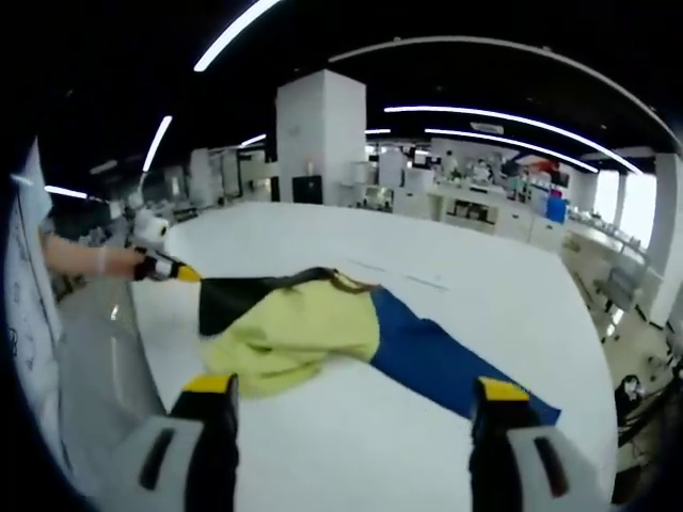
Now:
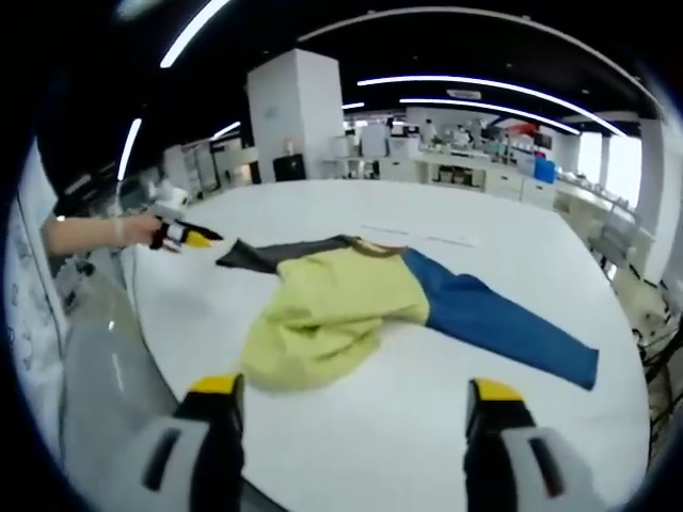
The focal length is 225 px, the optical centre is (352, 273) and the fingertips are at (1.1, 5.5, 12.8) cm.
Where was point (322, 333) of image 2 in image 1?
[273, 355]
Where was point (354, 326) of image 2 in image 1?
[301, 355]
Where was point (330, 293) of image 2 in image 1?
[292, 321]
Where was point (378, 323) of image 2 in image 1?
[323, 356]
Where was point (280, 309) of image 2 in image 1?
[243, 329]
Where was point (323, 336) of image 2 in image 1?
[273, 357]
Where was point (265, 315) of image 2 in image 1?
[231, 330]
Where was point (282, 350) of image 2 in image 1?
[236, 362]
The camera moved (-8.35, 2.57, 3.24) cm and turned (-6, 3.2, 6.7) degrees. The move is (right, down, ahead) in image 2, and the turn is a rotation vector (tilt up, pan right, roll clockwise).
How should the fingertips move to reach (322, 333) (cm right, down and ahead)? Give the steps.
Same point in image 1: (273, 355)
Lens distortion: too large to triangulate
Estimated depth ≈ 27.4 cm
Right of the camera ≈ -3.7 cm
Down from the camera ≈ 7.6 cm
From the fingertips = (right, down, depth) − fingertips = (-3.7, 7.6, 27.4) − (1.1, 5.5, 12.8) = (-4.8, 2.1, 14.6) cm
Between the fingers? no
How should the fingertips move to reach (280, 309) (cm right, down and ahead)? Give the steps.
Same point in image 1: (243, 329)
Lens distortion: too large to triangulate
Estimated depth ≈ 28.8 cm
Right of the camera ≈ -9.7 cm
Down from the camera ≈ 4.9 cm
From the fingertips = (right, down, depth) − fingertips = (-9.7, 4.9, 28.8) − (1.1, 5.5, 12.8) = (-10.8, -0.6, 16.0) cm
Between the fingers? no
